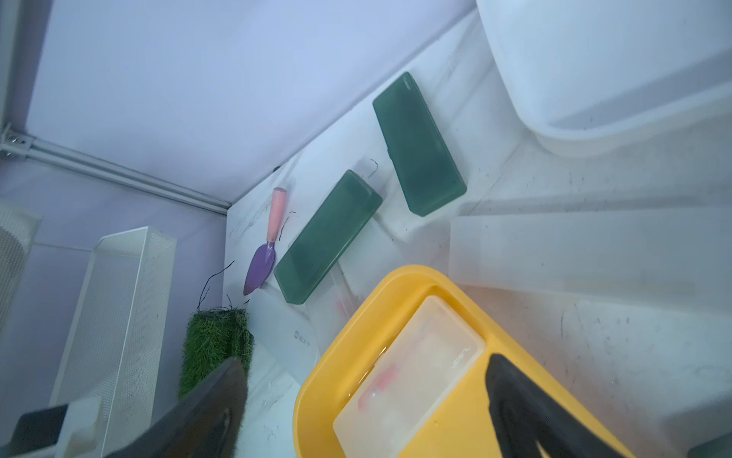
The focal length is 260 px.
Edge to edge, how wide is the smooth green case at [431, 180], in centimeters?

Around 6.9 centimeters.

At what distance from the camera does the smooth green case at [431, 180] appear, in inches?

Around 12.3 inches.

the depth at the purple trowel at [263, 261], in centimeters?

Around 52.1 centimeters.

